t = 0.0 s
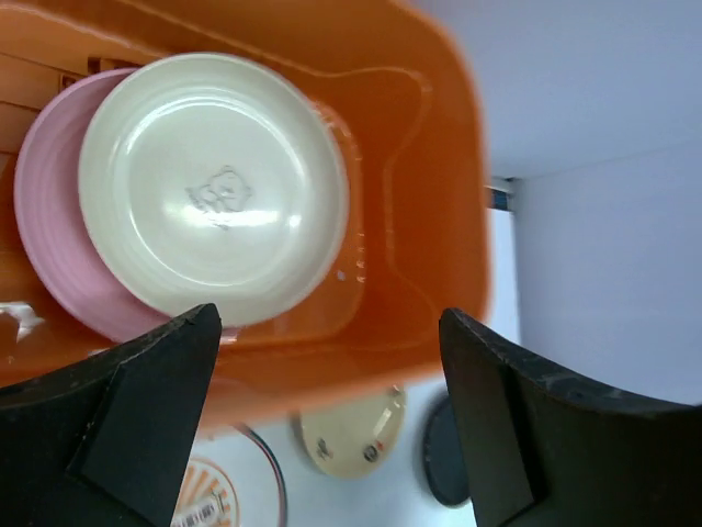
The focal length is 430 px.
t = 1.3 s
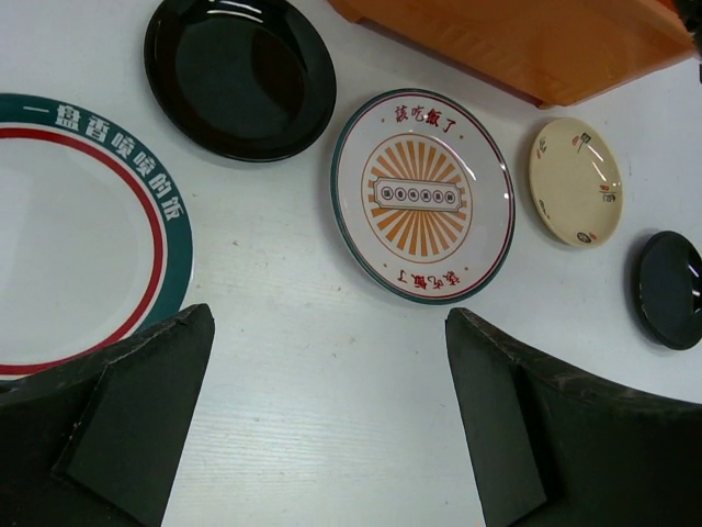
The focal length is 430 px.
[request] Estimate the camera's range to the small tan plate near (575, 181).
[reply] 50.1 cm
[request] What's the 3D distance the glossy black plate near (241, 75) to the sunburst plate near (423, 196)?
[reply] 19.3 cm
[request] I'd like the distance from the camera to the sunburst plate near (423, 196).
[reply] 41.2 cm
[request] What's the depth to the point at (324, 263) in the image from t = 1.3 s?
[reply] 36.5 cm
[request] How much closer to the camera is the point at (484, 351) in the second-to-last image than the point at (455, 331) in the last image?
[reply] 3.6 cm
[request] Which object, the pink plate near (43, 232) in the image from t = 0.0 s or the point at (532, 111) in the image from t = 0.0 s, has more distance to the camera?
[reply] the point at (532, 111) in the image from t = 0.0 s
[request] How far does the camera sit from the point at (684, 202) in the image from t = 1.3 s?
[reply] 59.5 cm
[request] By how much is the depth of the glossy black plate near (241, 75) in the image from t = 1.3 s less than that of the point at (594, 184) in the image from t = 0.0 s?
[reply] 35.3 cm
